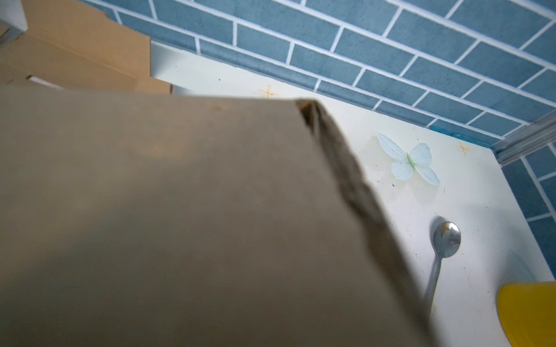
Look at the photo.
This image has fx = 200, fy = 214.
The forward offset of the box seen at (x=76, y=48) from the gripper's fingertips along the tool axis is 0.24 m.
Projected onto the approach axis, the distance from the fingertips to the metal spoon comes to 0.14 m.
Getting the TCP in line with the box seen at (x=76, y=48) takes 0.27 m to the left and 0.12 m up.
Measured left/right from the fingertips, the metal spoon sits 0.22 m to the right.
